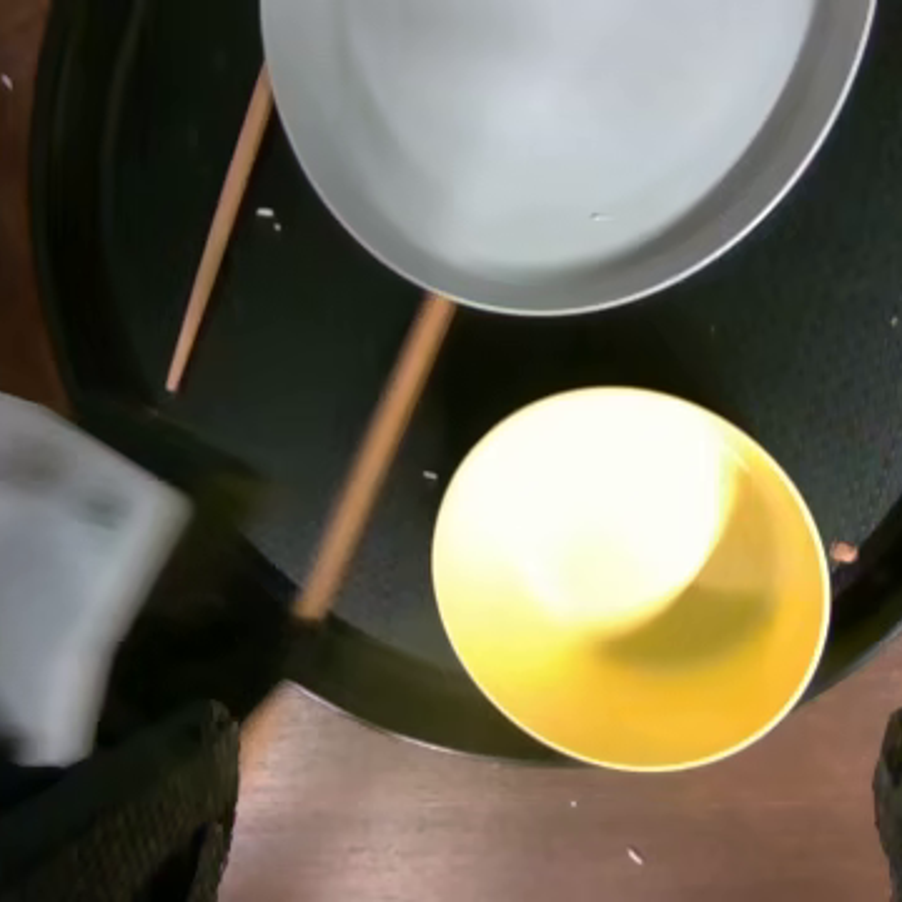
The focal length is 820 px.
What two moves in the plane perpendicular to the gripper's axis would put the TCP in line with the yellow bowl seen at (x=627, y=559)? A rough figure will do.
3 centimeters right, 8 centimeters down
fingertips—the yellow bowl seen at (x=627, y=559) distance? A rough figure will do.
approx 19 centimeters
